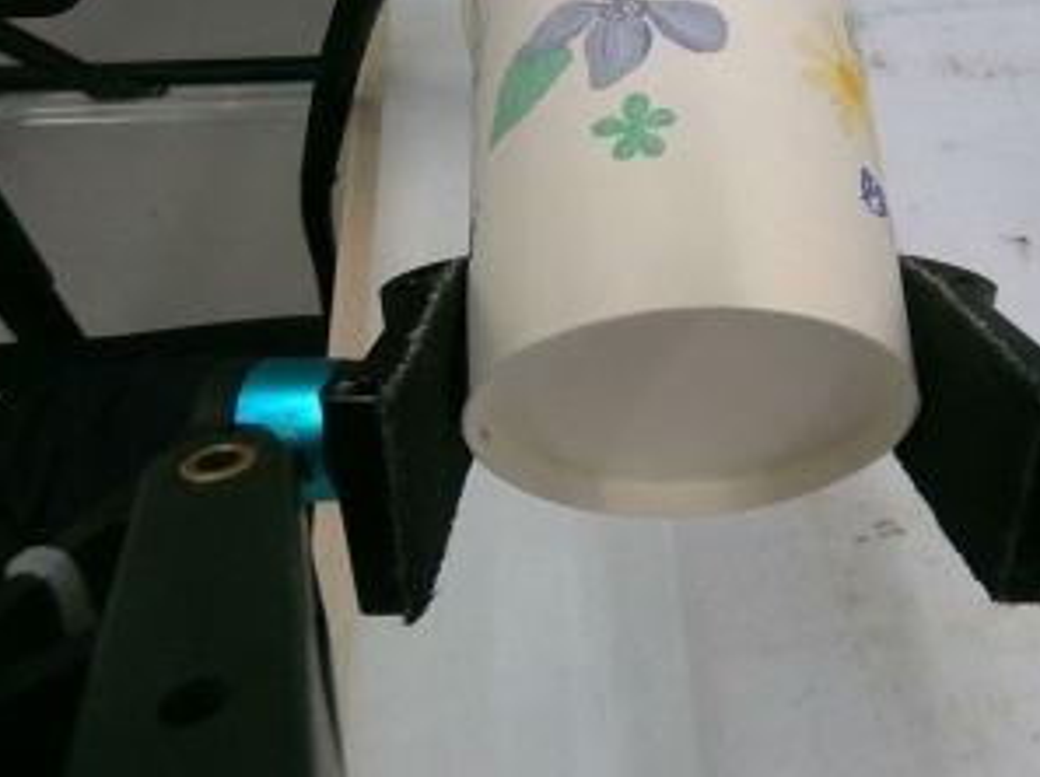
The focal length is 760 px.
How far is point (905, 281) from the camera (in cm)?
9.7
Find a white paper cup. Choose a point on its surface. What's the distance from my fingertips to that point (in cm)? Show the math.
Where the fingertips would meet: pixel (679, 400), depth ≈ 11.2 cm
White paper cup: pixel (695, 365), depth ≈ 8.2 cm
Ahead = object depth - fingertip depth = 8.2 - 11.2 = -3.0 cm
Right of the fingertips ≈ -0.1 cm
Down from the fingertips ≈ -0.5 cm
Straight-line distance = sqrt(ahead^2 + right^2 + down^2) = sqrt((-3.0)^2 + (-0.1)^2 + (-0.5)^2) = 3.0 cm
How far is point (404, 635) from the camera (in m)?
0.215
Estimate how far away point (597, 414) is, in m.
0.089
